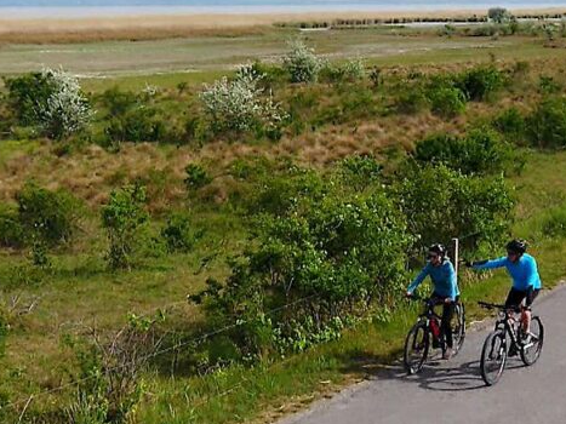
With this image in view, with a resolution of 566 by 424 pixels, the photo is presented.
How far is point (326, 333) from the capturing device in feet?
45.6

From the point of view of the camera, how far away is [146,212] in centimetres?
2567

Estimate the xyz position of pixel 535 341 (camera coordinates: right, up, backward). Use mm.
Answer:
(3416, -1750, -12903)

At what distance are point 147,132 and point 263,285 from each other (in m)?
28.2

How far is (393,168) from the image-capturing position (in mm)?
33034

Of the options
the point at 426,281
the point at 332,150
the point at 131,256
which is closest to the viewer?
the point at 426,281

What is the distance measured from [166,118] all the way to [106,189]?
13612 millimetres

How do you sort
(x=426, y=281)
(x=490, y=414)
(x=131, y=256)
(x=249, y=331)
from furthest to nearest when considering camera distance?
(x=131, y=256) > (x=426, y=281) > (x=249, y=331) > (x=490, y=414)

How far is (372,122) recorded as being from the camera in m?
43.7

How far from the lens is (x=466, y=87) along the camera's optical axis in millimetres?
52521

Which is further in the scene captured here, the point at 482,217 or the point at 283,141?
the point at 283,141

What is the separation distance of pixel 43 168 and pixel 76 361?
2121 cm

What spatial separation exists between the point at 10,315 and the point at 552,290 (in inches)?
377

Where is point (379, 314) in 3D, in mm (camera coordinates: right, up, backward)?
(1497, -1582, -14898)

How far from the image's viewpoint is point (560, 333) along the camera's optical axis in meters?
14.1

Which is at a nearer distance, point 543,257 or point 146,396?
point 146,396

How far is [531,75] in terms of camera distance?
199ft

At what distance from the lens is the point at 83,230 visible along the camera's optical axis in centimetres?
2604

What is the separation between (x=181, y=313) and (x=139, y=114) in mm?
27912

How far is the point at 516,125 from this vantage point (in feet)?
127

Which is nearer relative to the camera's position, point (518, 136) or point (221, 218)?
point (221, 218)

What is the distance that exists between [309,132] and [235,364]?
2906 cm

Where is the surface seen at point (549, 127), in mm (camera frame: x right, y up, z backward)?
(10516, 3337, -37696)
